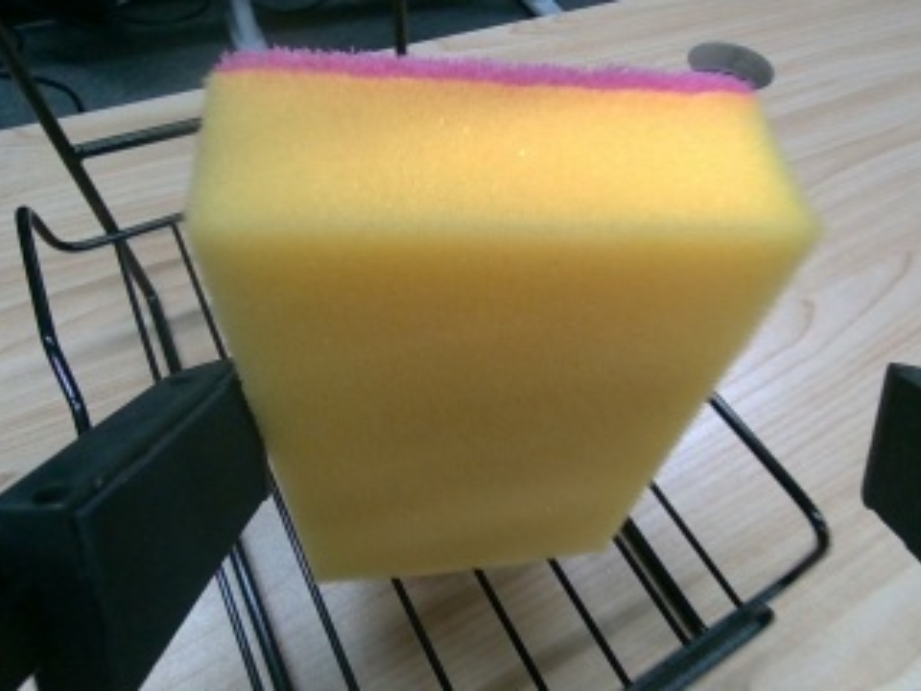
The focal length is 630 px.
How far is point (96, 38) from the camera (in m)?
1.397
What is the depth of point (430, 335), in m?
0.080
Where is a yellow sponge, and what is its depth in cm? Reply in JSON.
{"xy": [490, 309], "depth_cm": 7.7}
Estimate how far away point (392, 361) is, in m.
0.083
